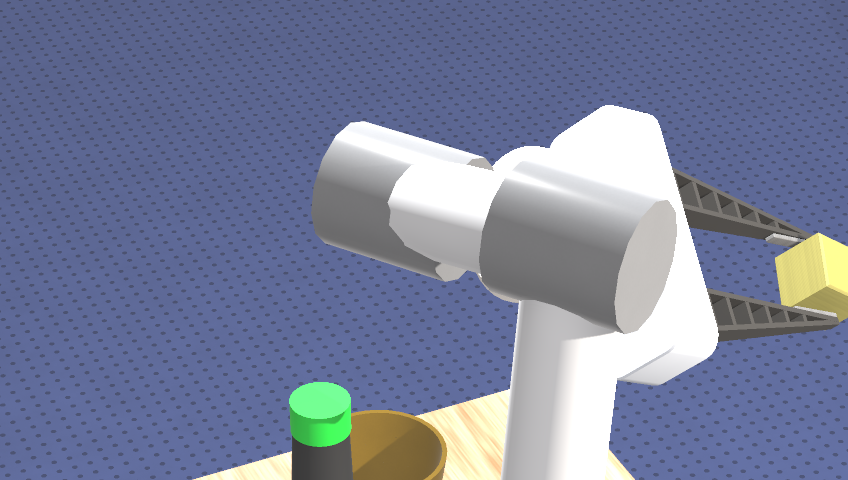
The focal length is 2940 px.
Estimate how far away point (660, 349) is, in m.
1.30
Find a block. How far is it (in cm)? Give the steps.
Location: (815, 275)
Edge pixels: (811, 236), (811, 308)
Apparent size = 308 - 236 = 72 px
True size: about 3.5 cm
Depth = focal length * true size / apparent size = 2940 * 3.5 / 72 = 142.9 cm
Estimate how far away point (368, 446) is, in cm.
179.6
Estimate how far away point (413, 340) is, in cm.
324.7
